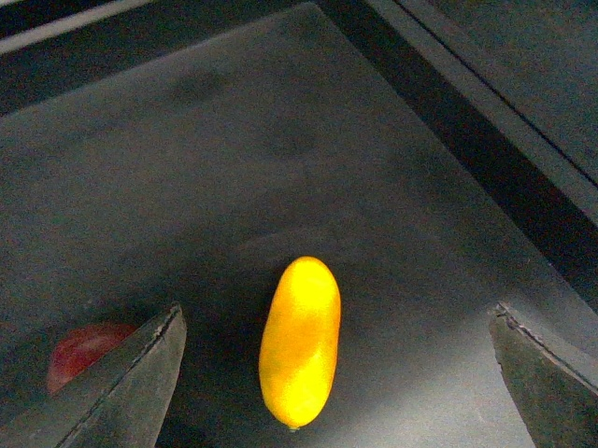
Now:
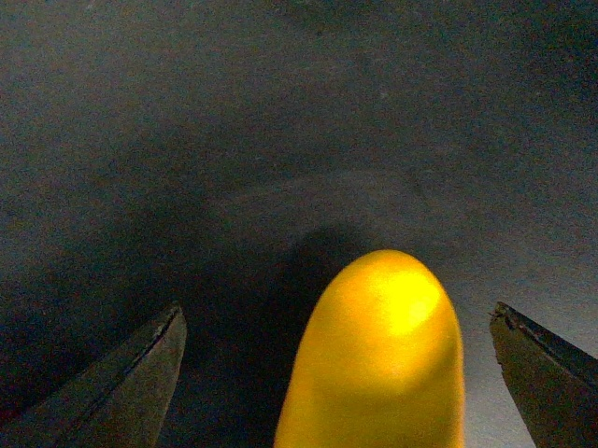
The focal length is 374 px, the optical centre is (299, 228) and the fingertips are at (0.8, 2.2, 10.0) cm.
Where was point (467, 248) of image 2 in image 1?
[358, 261]
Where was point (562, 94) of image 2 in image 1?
[409, 184]
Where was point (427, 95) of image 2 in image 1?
[339, 188]
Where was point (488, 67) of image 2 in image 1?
[371, 171]
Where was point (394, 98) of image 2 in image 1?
[323, 190]
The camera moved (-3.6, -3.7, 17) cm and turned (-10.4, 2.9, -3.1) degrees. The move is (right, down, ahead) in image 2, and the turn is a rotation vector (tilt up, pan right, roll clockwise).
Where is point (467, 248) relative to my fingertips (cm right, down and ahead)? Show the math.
In image 1: (358, 261)
Lens distortion: small
With the camera's turn undone = (358, 261) rotated by (10.4, -2.9, 3.1) degrees = (339, 196)
Shift in x = 339 - 467 = -128 px
Pixels from centre = 339 - 299 = 40 px
Depth = (focal length · move right - pixels from centre · move ahead) / shift = (374 · (-3.6) - 40 · 17) / (-128) = (-1346.4 - 680) / (-128) = -2026.4 / (-128) = 15.8 cm
Right of the camera = (x - centre x) · depth / focal length = (467 - 299) · 15.8 / 374 = 7.1 cm
Down from the camera = (y - centre y) · depth / focal length = (248 - 228) · 15.8 / 374 = 0.8 cm
Offset = (right, down, depth) - fingertips = (7.1, 0.8, 15.8) - (0.8, 2.2, 10.0) = (6.3, -1.4, 5.8) cm
Between the fingers? no
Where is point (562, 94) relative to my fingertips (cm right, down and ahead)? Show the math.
In image 1: (409, 184)
Lens distortion: small
With the camera's turn undone = (409, 184) rotated by (10.4, -2.9, 3.1) degrees = (396, 120)
Shift in x = 396 - 562 = -166 px
Pixels from centre = 396 - 299 = 97 px
Depth = (focal length · move right - pixels from centre · move ahead) / shift = (374 · (-3.6) - 97 · 17) / (-166) = (-1346.4 - 1649) / (-166) = -2995.4 / (-166) = 18.0 cm
Right of the camera ≈ 12.9 cm
Down from the camera ≈ -6.6 cm
Offset = (right, down, depth) - fingertips = (12.9, -6.6, 18.0) - (0.8, 2.2, 10.0) = (12.1, -8.8, 8.0) cm
Between the fingers? no
